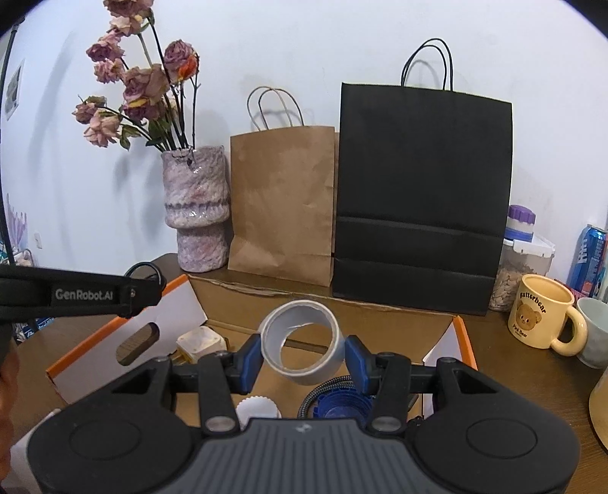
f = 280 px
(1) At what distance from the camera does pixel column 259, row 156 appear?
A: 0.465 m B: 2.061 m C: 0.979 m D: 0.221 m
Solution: A
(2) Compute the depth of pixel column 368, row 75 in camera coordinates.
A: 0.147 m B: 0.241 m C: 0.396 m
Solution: C
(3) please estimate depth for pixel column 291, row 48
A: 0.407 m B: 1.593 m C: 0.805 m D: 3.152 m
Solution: A
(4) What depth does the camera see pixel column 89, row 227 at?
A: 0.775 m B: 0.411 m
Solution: A
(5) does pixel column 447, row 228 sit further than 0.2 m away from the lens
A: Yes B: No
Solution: A
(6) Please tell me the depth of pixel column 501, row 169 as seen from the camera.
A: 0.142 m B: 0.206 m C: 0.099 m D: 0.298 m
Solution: D
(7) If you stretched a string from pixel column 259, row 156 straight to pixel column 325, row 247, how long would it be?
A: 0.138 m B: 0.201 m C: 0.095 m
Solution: B
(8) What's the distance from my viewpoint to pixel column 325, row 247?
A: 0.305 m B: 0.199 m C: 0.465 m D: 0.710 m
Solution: C
